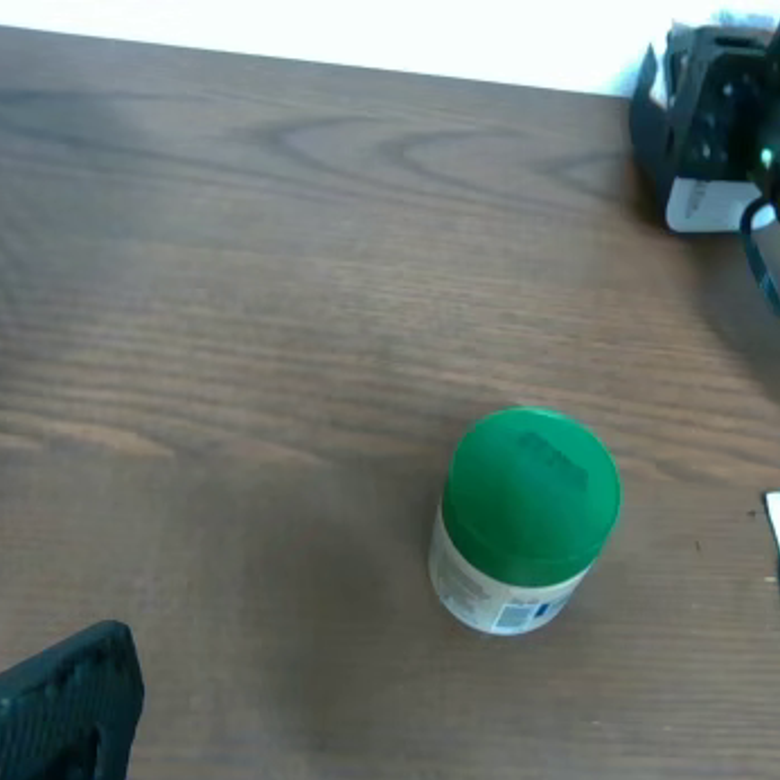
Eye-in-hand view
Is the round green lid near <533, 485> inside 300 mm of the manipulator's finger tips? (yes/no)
yes
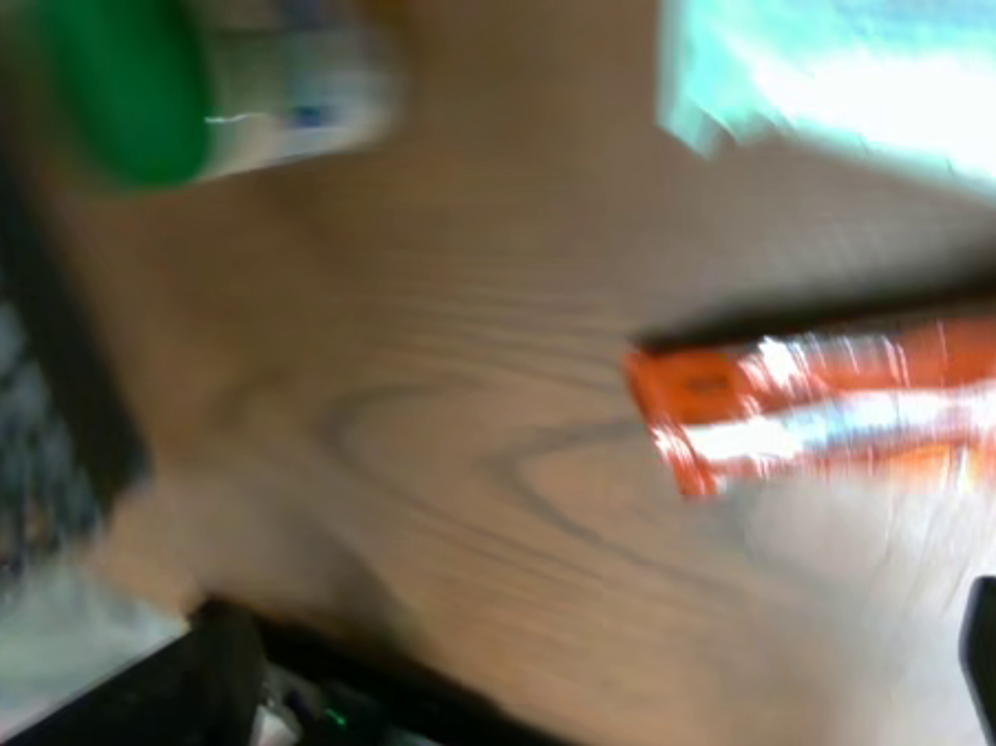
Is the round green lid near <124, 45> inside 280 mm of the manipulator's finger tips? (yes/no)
yes
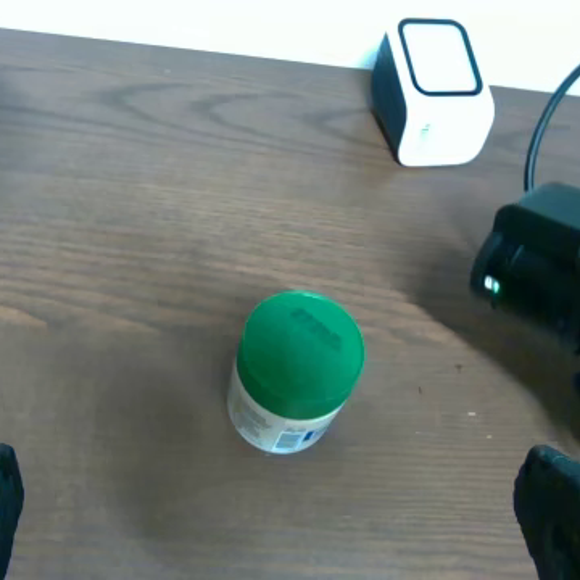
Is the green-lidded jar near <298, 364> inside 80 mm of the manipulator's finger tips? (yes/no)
no
